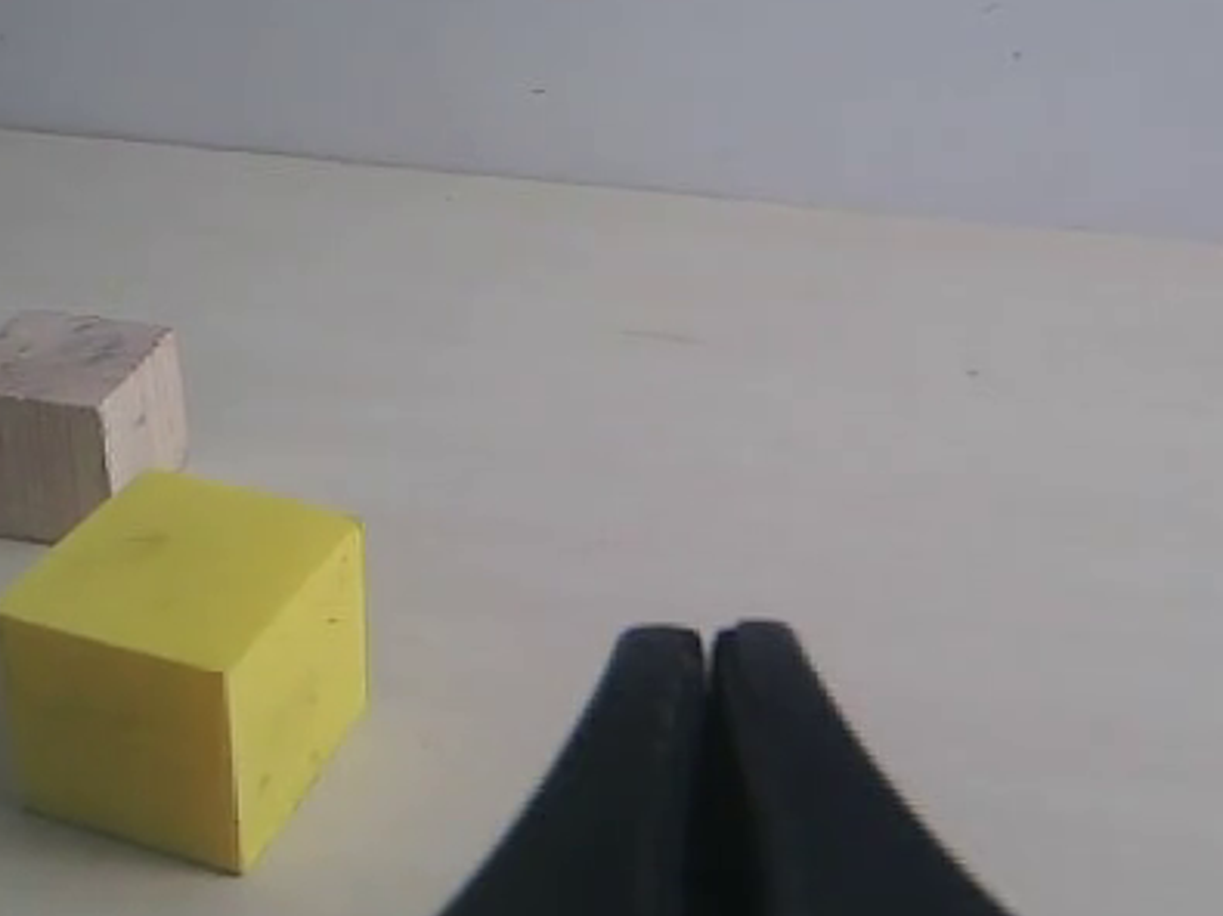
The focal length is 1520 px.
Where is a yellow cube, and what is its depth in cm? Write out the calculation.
Location: (181, 645)
Opposite edges: (120, 834), (230, 485)
Apparent size = √((230 − 120)² + (834 − 485)²) = 366 px
Physical size ≈ 8.3 cm
Depth = focal length × physical size ÷ apparent size = 1520 × 8.3 ÷ 366 = 34.5 cm
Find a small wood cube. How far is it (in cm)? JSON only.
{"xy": [63, 406], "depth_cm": 42.9}
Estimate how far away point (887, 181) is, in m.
0.689
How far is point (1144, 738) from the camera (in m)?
0.405
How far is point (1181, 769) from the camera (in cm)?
39.7
